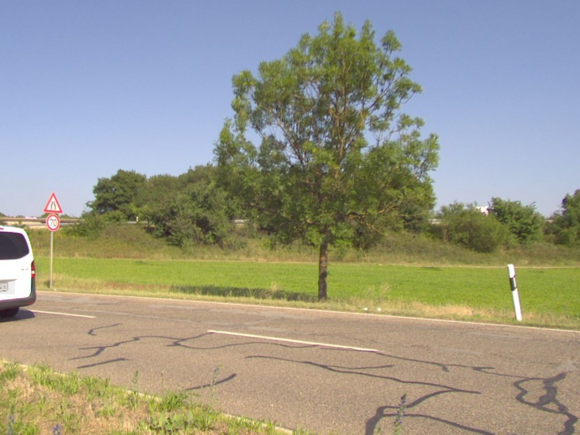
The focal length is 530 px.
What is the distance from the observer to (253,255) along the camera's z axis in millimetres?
56434

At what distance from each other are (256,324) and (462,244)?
5865 cm

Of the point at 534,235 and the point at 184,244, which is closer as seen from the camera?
the point at 184,244

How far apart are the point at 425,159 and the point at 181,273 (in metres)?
21.7

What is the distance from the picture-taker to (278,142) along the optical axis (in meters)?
14.1

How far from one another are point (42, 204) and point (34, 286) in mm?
9489

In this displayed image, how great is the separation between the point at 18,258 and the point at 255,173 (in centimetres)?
677

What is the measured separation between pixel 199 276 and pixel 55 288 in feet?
71.3

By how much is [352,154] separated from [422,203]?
2.38m

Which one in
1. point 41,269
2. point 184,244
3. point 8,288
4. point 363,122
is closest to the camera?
point 8,288

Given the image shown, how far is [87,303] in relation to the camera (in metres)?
12.9

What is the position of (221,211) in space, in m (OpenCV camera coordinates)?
(-8.09, -0.74, 61.09)

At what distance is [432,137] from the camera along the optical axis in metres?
13.6

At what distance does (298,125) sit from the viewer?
666 inches

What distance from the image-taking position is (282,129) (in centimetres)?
1500

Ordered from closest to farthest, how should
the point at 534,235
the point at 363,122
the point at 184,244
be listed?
the point at 363,122
the point at 184,244
the point at 534,235

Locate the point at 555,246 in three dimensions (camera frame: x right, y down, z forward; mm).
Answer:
(32104, 3556, 69063)

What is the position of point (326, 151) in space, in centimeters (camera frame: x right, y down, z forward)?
(104, -189, 1595)

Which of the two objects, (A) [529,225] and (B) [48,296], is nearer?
(B) [48,296]

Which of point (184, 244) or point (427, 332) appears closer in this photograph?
point (427, 332)

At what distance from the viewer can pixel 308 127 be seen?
1715 centimetres

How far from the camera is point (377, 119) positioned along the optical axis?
1413 cm

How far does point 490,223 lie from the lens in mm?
62399
